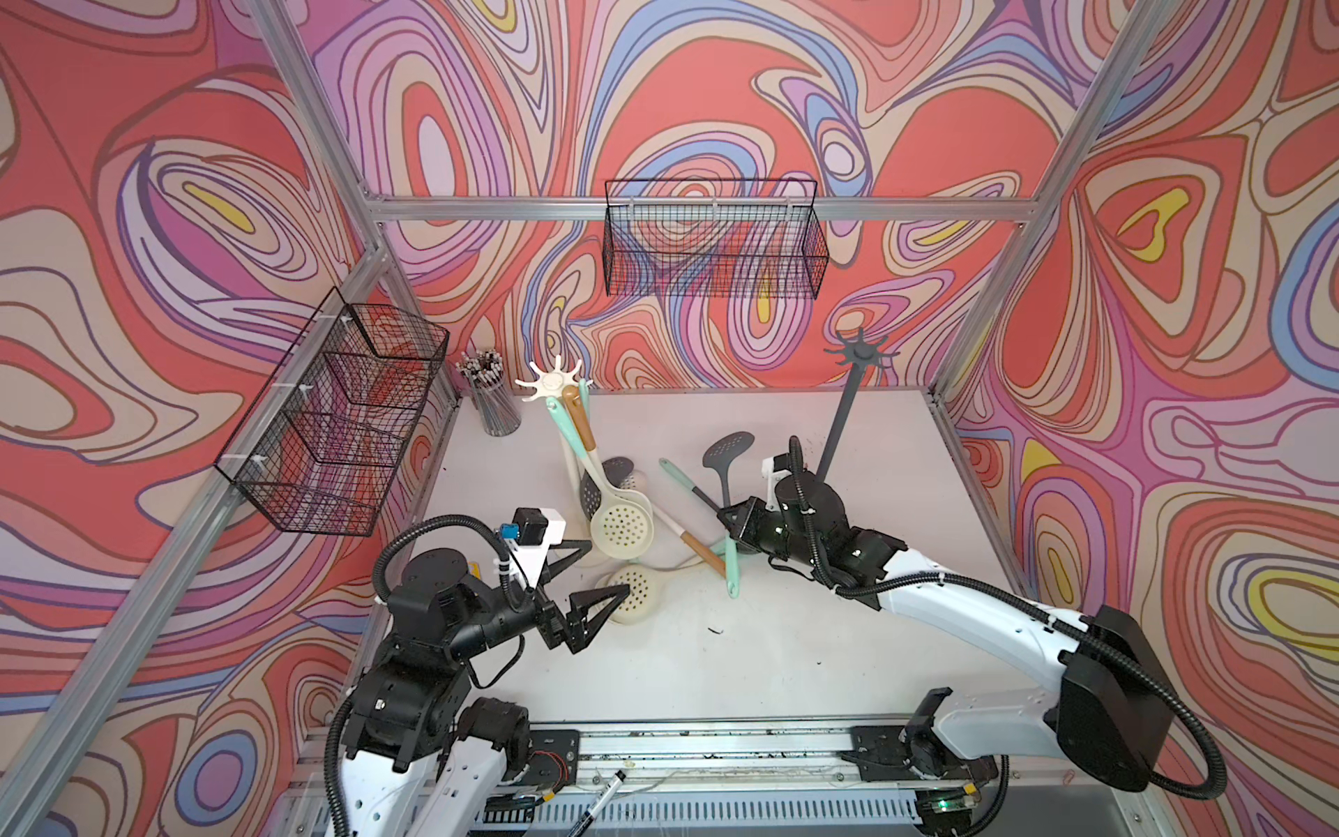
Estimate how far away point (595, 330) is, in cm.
113.6
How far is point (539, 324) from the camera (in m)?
1.121
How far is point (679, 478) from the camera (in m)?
1.059
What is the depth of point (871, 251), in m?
1.002
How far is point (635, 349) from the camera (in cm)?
117.9
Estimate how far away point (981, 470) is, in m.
1.119
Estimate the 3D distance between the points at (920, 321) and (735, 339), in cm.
40.4
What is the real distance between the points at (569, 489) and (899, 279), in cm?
77.8
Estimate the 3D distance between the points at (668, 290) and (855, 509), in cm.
58.7
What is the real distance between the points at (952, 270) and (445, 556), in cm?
105.4
